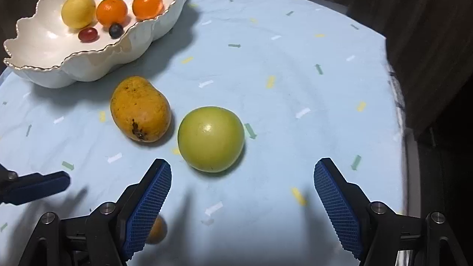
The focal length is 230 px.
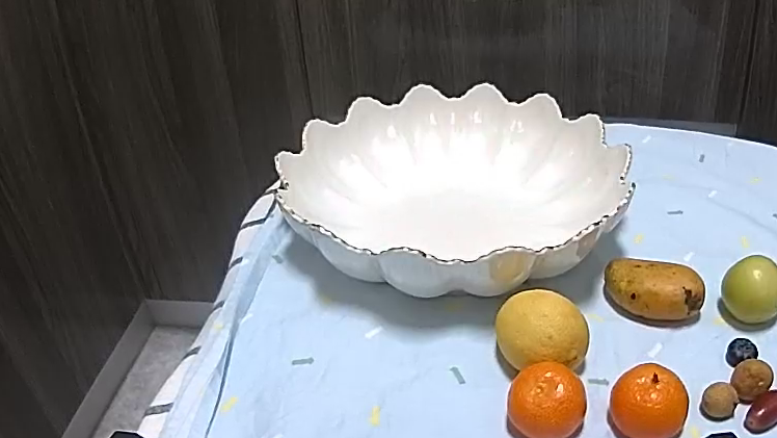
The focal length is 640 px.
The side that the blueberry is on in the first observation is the left.
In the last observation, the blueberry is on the right.
